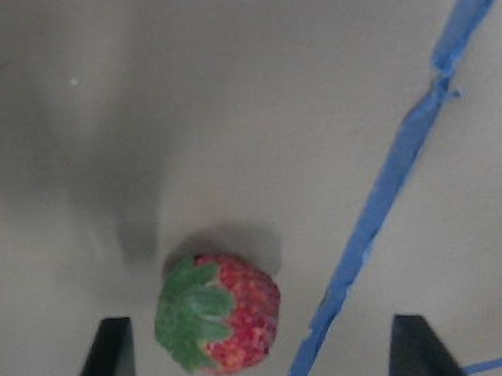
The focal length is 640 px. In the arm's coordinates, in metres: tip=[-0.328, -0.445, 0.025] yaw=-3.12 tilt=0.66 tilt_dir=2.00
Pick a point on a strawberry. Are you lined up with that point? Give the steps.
Strawberry: pixel (216, 315)
Going straight down, the gripper lands at: (259, 334)
Gap right in the image: about -0.010 m
Gap up in the image: about 0.007 m
Image right, in the arm's axes = (cos(yaw), sin(yaw)) = (cos(-3.12), sin(-3.12)) = (-1.000, -0.022)
Image up, in the arm's axes = (-sin(yaw), cos(yaw)) = (0.022, -1.000)
Move = gap right * image right + gap up * image up = -0.010 * (-1.000, -0.022) + 0.007 * (0.022, -1.000) = (0.010, -0.007) m
Goal = tip + move = (-0.328, -0.445) + (0.010, -0.007) = (-0.318, -0.452) m
Distance to move = sqrt(0.010^2 + (-0.007)^2) = 0.012 m
Lined up (within 0.02 m)? 0.012 < 0.02, so yes
